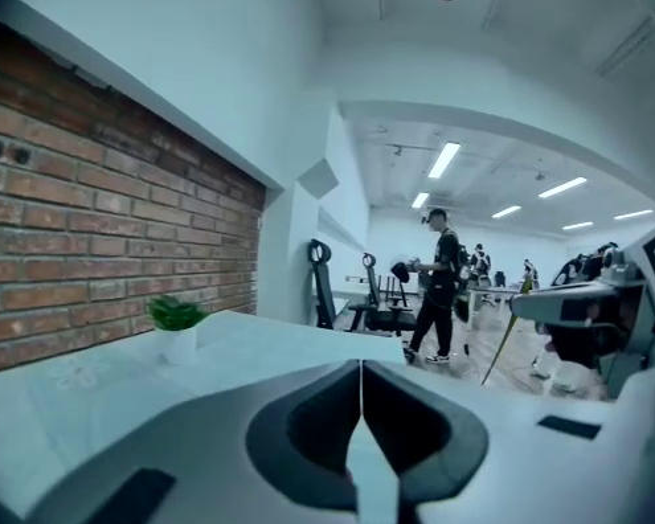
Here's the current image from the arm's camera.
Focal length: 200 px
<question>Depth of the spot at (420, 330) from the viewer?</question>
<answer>1.88 m</answer>
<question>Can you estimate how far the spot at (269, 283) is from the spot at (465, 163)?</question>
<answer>3.65 m</answer>
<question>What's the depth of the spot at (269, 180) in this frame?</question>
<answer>0.99 m</answer>
